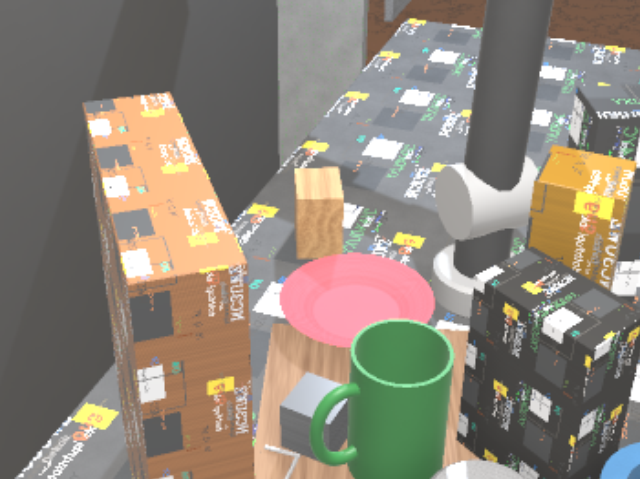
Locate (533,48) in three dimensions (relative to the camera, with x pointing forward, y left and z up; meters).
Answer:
(0.718, -0.173, 0.155)

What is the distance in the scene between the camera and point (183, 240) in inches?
17.19

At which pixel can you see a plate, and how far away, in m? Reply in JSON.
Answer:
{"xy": [353, 297], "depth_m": 0.882}

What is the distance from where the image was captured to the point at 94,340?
50.54 inches

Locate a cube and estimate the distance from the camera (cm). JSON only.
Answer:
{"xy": [302, 412], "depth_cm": 69.7}

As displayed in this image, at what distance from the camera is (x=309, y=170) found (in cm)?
95.2

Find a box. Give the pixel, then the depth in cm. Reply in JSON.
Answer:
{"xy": [549, 375], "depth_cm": 61.7}

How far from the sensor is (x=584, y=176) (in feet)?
2.149

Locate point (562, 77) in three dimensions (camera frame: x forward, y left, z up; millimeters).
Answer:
(1355, -372, 248)

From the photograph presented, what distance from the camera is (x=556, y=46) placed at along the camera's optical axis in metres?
1.465

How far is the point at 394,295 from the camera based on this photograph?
88.2 cm

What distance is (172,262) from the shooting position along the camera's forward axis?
1.382 ft

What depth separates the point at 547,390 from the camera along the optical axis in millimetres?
624

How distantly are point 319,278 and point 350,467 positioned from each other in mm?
235
